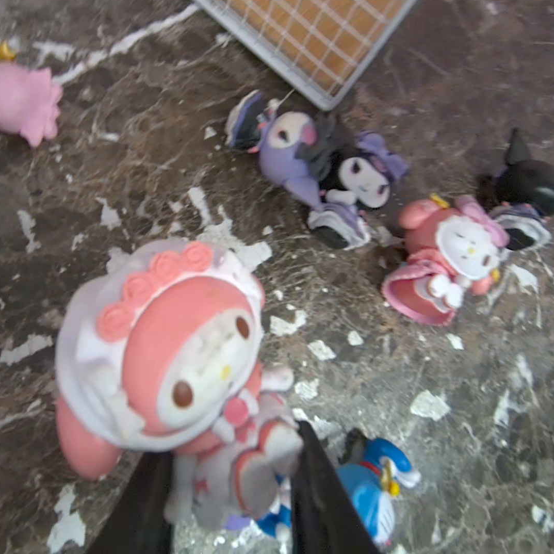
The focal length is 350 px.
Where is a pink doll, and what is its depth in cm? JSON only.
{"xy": [163, 380], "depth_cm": 6.8}
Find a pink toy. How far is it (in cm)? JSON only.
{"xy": [456, 241], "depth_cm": 17.4}
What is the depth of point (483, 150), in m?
0.243
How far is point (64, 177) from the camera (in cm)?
17.5
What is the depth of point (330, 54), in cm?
19.1
